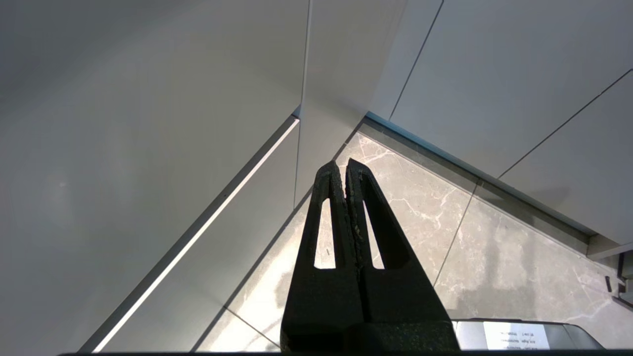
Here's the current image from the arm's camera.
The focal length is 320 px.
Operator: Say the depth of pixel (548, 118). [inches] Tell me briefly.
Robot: That's 25.3 inches.
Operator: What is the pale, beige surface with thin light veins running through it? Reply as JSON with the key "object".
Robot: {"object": "tiled floor"}
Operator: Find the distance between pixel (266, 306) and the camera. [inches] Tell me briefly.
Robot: Roughly 29.9 inches from the viewpoint.
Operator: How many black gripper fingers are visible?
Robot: Two fingers
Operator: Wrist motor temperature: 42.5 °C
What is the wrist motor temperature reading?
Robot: 42.5 °C
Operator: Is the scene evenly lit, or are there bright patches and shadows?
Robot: The lighting is uneven, with bright patches and darker shadows.
